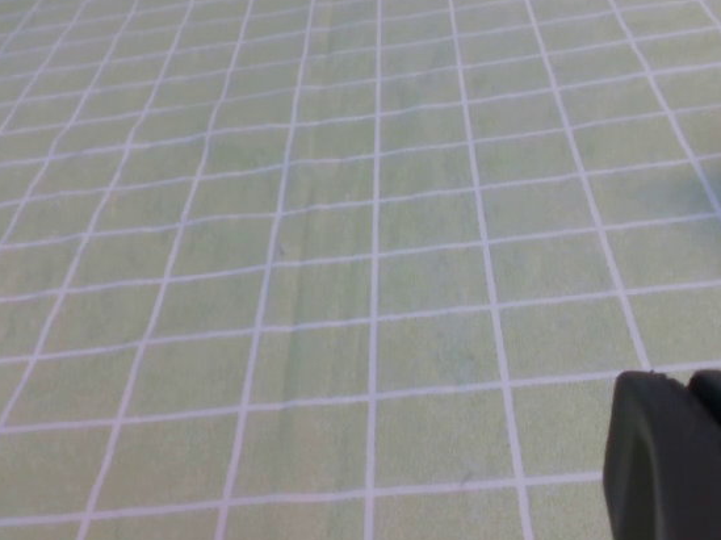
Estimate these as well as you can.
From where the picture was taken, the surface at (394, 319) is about 31.5 cm away.
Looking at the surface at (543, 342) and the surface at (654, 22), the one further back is the surface at (654, 22).
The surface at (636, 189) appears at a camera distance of 34.8 cm.
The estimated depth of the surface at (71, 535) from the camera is 26.7 cm.
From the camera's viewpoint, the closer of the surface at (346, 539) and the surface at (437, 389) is the surface at (346, 539).
